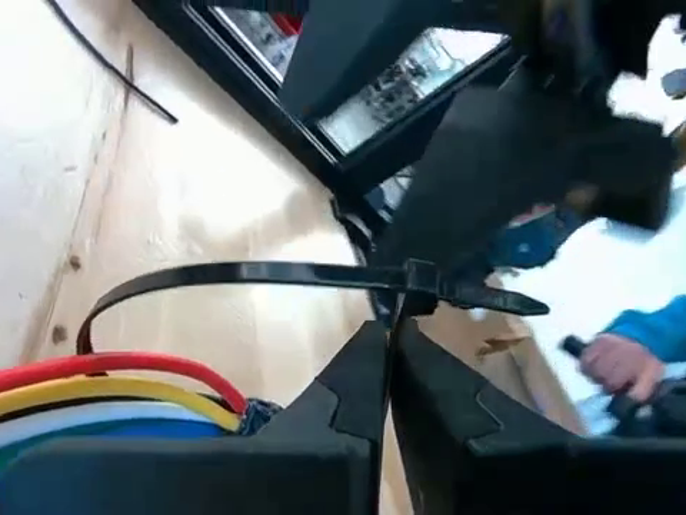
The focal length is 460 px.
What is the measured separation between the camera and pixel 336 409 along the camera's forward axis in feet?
0.211

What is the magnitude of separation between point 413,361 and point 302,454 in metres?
0.051

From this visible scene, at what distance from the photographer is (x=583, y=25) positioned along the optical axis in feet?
0.385

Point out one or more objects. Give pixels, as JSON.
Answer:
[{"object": "black zip tie", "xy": [250, 275]}]

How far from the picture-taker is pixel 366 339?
0.094m

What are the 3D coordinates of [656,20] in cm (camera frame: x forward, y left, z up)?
(11.7, -8.0, 6.0)

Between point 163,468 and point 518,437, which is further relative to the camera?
point 518,437

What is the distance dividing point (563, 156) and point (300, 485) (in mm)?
100

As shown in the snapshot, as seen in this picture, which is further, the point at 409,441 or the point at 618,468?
the point at 409,441

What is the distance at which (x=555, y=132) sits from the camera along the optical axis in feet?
0.364

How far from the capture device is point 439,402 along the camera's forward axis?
68 mm

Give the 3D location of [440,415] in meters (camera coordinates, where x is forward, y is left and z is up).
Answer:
(0.065, -0.014, -0.022)

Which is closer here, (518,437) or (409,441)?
(518,437)

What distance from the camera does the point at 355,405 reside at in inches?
2.59

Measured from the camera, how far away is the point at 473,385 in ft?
0.236

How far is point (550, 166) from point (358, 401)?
0.247 feet

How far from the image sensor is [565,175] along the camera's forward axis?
108 millimetres

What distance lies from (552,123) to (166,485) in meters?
0.113
